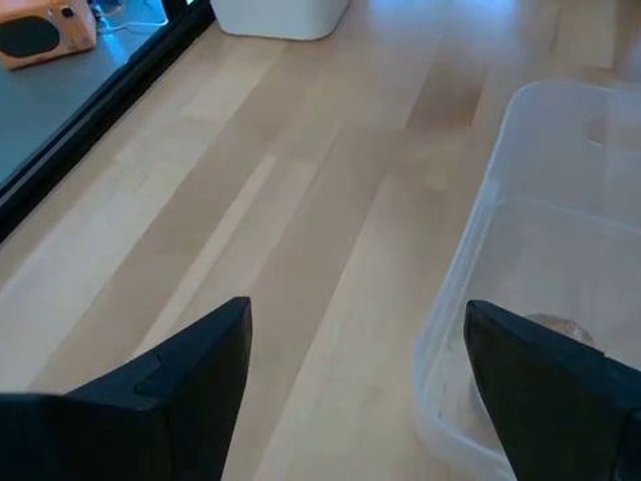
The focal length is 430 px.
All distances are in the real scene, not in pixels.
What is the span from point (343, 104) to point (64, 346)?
0.27 m

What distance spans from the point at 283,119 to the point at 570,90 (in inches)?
8.16

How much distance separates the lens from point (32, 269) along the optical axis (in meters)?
0.29

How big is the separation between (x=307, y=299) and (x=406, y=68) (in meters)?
0.24

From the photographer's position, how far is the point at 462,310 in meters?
0.25

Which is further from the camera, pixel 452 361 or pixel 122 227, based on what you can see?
pixel 122 227

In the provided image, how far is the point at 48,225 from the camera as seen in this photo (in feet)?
1.02

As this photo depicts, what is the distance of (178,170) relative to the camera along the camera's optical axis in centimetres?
33.3

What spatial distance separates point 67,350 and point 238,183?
15.6 cm

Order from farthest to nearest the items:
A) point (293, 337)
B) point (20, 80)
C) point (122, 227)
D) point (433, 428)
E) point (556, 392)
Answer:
point (20, 80)
point (122, 227)
point (293, 337)
point (433, 428)
point (556, 392)

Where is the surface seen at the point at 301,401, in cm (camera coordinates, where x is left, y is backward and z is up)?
(1.0, -22.5, -8.4)

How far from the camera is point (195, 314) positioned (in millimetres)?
260

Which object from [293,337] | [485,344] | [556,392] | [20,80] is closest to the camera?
[556,392]

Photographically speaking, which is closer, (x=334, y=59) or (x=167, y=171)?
(x=167, y=171)

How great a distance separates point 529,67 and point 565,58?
0.03m

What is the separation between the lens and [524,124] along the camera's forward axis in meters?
0.25

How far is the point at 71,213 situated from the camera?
12.43 inches

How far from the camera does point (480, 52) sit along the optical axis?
0.39 meters

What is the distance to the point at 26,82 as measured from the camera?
80.11 inches

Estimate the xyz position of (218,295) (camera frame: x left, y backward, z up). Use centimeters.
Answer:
(6.4, -26.6, -3.4)

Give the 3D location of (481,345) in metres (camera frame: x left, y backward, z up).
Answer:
(-0.036, -0.097, -0.023)

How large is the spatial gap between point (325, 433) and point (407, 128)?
231mm

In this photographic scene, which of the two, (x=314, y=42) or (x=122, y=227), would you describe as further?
(x=314, y=42)
